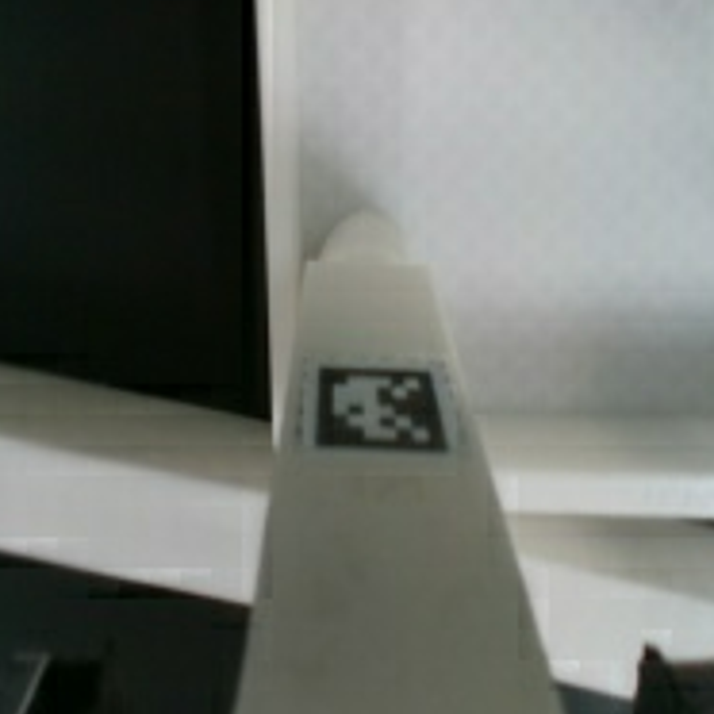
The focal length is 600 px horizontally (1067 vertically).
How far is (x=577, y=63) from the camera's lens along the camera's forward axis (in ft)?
0.56

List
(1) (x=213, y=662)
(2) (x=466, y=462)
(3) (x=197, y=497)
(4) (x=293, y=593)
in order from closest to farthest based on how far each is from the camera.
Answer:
(4) (x=293, y=593) → (2) (x=466, y=462) → (3) (x=197, y=497) → (1) (x=213, y=662)

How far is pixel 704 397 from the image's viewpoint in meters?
0.19

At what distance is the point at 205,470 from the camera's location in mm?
169

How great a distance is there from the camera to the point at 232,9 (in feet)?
0.56

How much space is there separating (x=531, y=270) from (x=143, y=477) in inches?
4.58

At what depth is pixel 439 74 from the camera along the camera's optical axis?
17.2 centimetres

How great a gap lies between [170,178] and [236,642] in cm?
9.0

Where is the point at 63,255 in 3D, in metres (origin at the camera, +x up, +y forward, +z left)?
(0.017, 0.183, 0.089)

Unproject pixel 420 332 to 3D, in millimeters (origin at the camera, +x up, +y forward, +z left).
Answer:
(3, 130, -14)

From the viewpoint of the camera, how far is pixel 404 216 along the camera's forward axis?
7.05 inches

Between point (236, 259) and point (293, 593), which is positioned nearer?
point (293, 593)

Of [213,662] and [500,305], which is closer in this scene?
[500,305]

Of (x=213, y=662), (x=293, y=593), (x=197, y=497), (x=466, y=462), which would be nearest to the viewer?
(x=293, y=593)

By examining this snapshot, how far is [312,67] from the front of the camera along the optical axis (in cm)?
17.2

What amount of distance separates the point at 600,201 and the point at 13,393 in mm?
174

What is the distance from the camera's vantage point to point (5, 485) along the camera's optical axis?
0.17m

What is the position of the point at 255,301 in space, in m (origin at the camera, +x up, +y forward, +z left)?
(0.010, 0.185, 0.031)

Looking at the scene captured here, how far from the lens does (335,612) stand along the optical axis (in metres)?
0.07

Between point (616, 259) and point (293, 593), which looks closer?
point (293, 593)

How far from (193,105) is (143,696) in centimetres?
11.7

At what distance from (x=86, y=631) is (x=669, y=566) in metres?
0.18

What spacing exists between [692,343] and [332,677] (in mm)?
160
